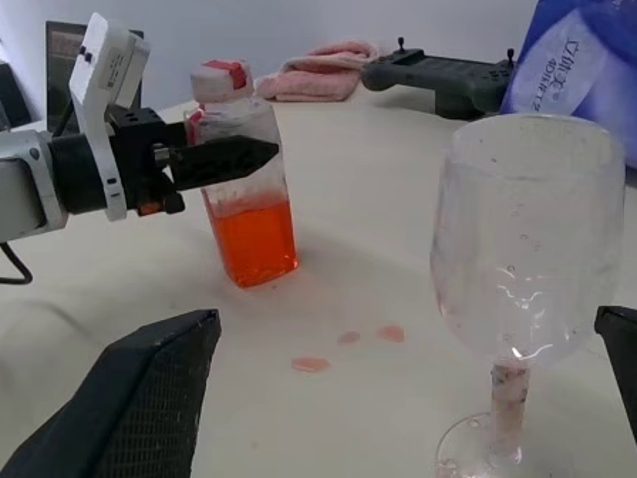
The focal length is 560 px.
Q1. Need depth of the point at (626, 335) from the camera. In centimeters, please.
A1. About 9 centimeters

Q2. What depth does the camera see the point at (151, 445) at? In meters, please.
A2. About 0.07 meters

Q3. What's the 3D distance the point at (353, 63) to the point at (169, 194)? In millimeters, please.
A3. About 570 millimeters

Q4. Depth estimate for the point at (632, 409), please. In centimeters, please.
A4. About 9 centimeters

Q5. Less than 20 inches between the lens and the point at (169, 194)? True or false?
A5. True

